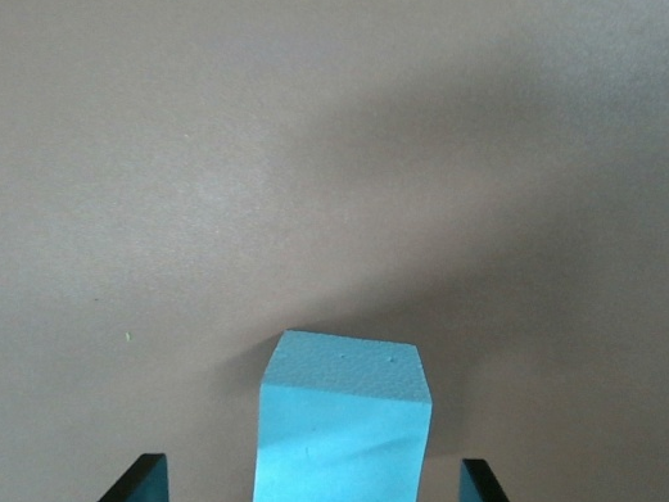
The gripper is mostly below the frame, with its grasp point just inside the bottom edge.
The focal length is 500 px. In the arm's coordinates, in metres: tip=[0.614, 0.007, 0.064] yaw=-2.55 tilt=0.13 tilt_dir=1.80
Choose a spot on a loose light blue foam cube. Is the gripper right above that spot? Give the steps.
Loose light blue foam cube: pixel (342, 444)
Spot straight below the gripper: (318, 463)
Error right in the image: about 0.009 m
Error up in the image: about 0.007 m
Image right, in the arm's axes = (cos(yaw), sin(yaw)) = (cos(-2.55), sin(-2.55)) = (-0.830, -0.558)
Image up, in the arm's axes = (-sin(yaw), cos(yaw)) = (0.558, -0.830)
Move = error right * image right + error up * image up = 0.009 * (-0.830, -0.558) + 0.007 * (0.558, -0.830) = (-0.004, -0.011) m
Goal = tip + move = (0.614, 0.007) + (-0.004, -0.011) = (0.610, -0.004) m
Length of the move = sqrt((-0.004)^2 + (-0.011)^2) = 0.012 m
Lined up (within 0.02 m)? 0.012 < 0.02, so yes
